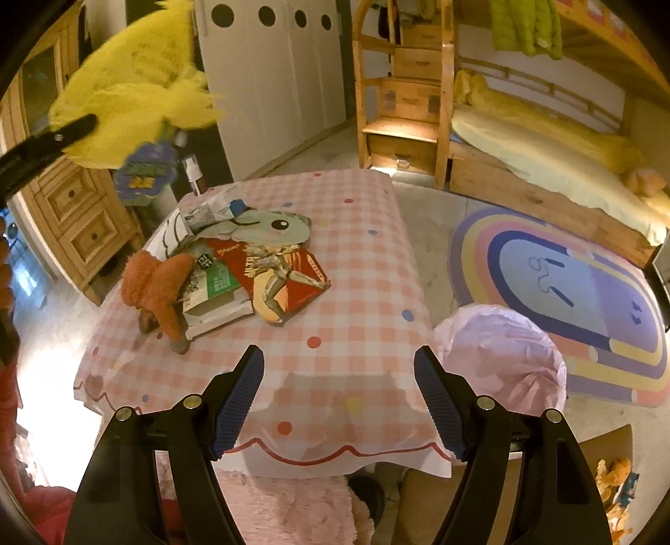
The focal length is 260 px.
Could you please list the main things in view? There is a table with a checked cloth, some books, an orange plush toy, a bunk bed with wooden drawer steps, a colourful rug, a lined bin and wooden furniture.
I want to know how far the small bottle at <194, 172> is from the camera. 17.7 in.
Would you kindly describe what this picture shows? A gripper's black fingers reach towards a cloth-covered table with books and a soft toy on it, in what looks like a child's bedroom with a bunk bed and a rainbow-coloured rug.
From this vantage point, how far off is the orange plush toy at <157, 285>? 8.8 in.
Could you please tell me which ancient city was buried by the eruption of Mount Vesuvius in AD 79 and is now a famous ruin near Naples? Pompeii
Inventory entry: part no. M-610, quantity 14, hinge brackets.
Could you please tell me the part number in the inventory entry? The part number is M-610.
